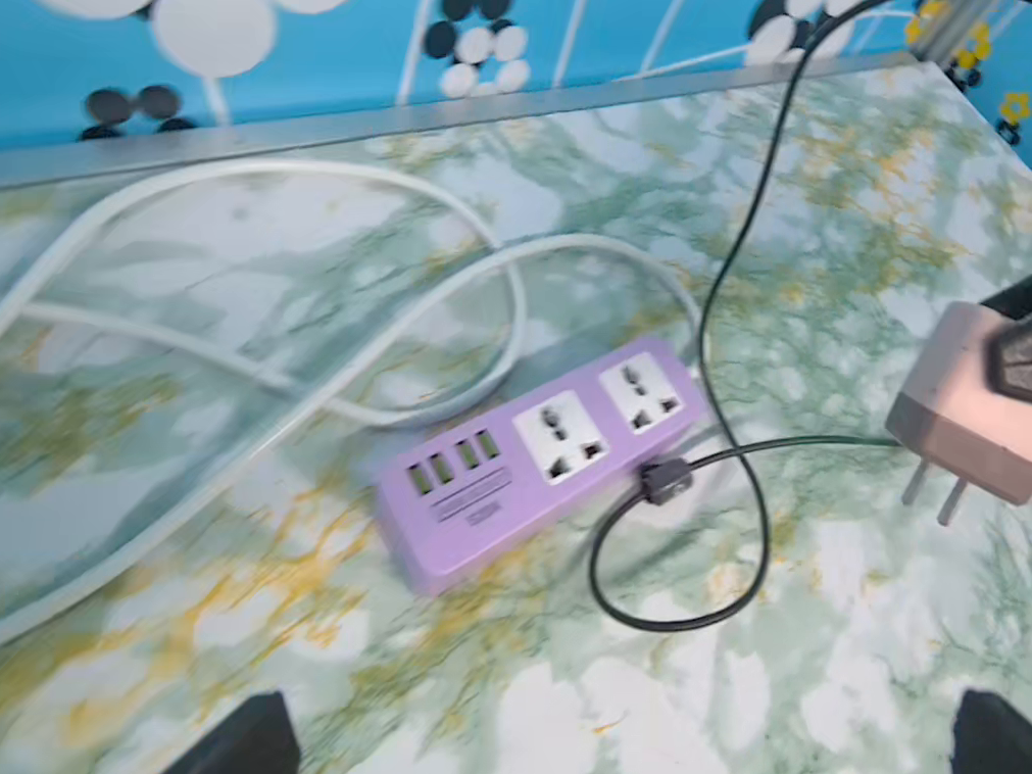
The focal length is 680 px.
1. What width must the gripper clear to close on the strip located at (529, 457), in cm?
Just about 5.4 centimeters.
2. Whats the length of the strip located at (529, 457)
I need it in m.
Looks like 0.168 meters.
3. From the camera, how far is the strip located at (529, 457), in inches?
Roughly 12.2 inches from the viewpoint.
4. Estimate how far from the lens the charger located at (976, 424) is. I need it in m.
0.202 meters from the camera.
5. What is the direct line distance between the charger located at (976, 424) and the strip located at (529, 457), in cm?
18.1 centimeters
